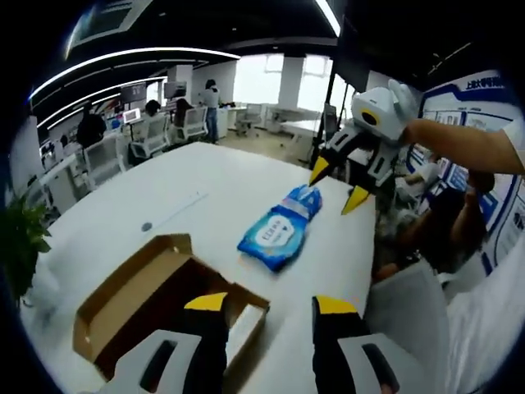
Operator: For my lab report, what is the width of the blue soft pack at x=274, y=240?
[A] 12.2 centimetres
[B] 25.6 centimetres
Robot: A
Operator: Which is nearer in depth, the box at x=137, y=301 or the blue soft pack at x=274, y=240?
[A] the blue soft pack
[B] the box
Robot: B
